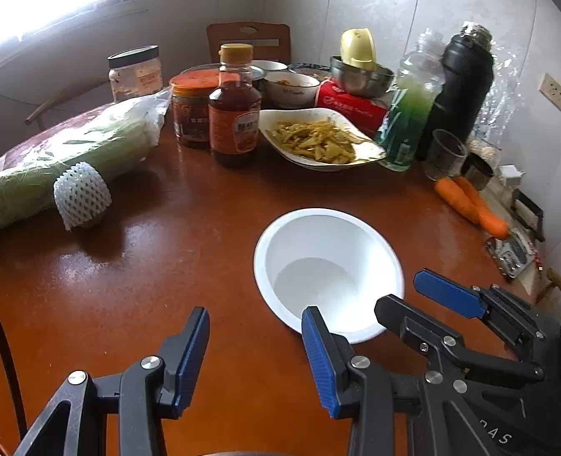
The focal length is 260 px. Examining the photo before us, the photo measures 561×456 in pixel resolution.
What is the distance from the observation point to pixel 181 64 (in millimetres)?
1029

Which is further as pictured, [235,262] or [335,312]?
[235,262]

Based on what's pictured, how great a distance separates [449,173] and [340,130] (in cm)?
19.6

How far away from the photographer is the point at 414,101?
0.942 ft

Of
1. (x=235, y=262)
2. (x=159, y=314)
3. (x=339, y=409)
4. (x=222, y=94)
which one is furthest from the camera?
(x=222, y=94)

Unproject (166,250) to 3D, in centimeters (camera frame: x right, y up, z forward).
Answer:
(-10.7, -2.1, 22.2)

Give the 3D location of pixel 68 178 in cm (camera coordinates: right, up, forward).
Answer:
(-20.3, 5.4, 18.2)

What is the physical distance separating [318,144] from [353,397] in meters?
0.326

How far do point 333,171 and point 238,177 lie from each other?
13.1 cm

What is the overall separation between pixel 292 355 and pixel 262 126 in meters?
0.296

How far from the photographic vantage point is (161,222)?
243mm

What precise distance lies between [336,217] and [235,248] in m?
0.097

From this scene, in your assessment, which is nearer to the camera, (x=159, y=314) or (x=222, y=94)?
(x=159, y=314)

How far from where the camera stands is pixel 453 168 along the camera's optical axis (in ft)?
1.113

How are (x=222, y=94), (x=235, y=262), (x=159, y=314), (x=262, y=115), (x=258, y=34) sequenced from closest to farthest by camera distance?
(x=159, y=314), (x=235, y=262), (x=222, y=94), (x=262, y=115), (x=258, y=34)

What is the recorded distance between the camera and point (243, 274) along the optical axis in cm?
21.9

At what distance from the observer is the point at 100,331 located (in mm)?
159

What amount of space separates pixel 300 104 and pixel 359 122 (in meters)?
0.114

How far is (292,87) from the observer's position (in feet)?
1.357

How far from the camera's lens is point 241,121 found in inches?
10.69

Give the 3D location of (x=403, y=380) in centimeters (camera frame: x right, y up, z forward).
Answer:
(4.4, -5.1, 7.0)

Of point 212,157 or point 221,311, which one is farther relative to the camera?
point 212,157

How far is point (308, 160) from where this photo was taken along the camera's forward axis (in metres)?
0.293
